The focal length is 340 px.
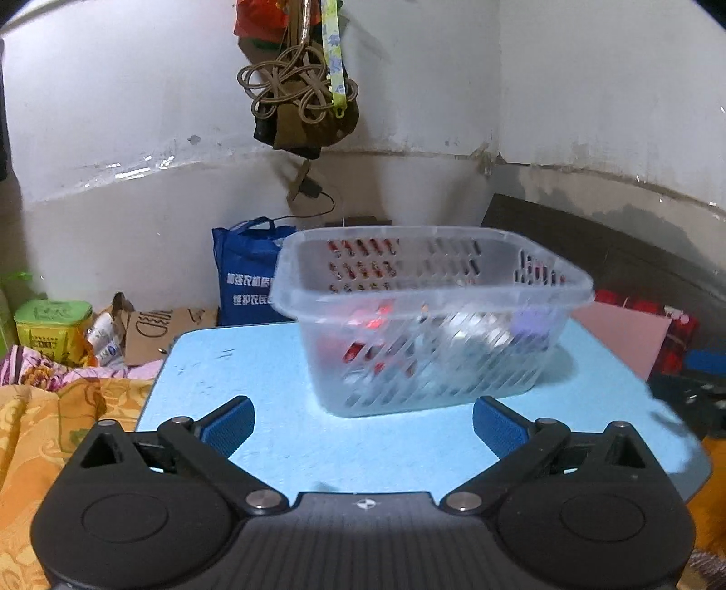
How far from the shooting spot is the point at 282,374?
348mm

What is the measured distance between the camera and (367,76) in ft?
3.00

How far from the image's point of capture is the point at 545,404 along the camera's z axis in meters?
0.31

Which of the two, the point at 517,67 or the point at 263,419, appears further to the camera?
the point at 517,67

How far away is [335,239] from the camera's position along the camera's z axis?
0.37 metres

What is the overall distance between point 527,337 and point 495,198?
122.4 centimetres

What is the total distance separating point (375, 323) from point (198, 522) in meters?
0.20

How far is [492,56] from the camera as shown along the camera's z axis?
3.371 ft

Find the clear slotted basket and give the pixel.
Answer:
(431,318)

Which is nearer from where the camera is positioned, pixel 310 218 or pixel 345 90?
pixel 345 90

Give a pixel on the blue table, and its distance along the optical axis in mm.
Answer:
(254, 363), 361 mm

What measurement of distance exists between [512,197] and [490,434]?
1.36 metres

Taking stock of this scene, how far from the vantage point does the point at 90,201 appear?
27.78 inches

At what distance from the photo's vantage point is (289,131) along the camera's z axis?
719 millimetres

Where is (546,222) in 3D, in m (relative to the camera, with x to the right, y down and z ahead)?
(0.670, -0.377, 1.084)

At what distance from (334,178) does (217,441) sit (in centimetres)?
107.7

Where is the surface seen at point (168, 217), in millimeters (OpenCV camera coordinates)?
(-585, -318, 853)

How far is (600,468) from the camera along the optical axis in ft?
0.20

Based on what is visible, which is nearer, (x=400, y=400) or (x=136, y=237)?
(x=400, y=400)
